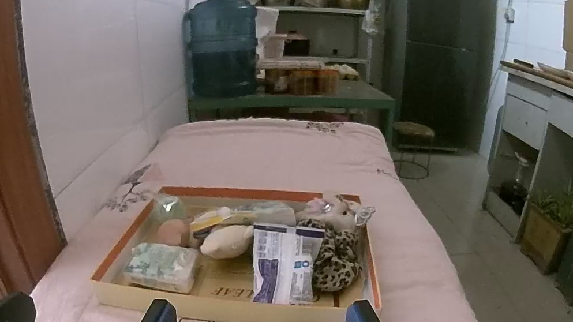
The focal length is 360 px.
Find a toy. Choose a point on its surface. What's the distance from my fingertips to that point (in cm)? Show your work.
Where the fingertips would meet: pixel (267, 311), depth ≈ 12.9 cm
Toy: pixel (229, 242), depth ≈ 38.5 cm
Forward = object depth - fingertip depth = 38.5 - 12.9 = 25.6 cm
Right of the fingertips ≈ -3.9 cm
Down from the fingertips ≈ -0.5 cm
Total distance = √(forward² + right² + down²) = √(25.6² + (-3.9)² + (-0.5)²) = 25.9 cm
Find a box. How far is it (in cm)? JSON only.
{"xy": [223, 288], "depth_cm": 38.1}
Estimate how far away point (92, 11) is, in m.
0.491
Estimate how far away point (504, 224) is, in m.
1.416
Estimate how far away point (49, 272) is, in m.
0.397
